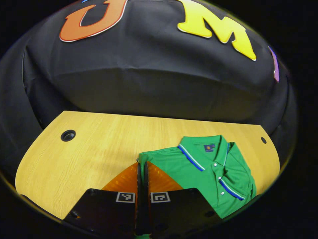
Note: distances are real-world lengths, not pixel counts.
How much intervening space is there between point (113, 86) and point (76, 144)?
21.9 centimetres

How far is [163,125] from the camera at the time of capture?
328mm

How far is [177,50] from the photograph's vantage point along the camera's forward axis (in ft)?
0.760

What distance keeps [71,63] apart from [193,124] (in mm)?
479

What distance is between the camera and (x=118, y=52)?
0.736 ft

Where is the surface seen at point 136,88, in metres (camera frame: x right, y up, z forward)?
(-0.064, 0.105, 0.296)

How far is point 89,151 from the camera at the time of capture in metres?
0.201

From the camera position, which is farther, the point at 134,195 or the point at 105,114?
the point at 105,114

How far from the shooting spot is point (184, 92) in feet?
1.038

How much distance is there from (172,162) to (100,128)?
22.2 centimetres

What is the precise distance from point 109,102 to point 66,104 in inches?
8.68

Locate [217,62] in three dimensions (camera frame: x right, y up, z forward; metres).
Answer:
(0.191, 0.195, 0.247)

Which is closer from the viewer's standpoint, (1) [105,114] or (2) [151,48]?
(2) [151,48]

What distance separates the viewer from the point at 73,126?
0.259 meters

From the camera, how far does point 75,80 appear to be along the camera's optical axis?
0.252 meters

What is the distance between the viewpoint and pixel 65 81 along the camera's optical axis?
244mm

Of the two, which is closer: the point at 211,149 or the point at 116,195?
the point at 116,195
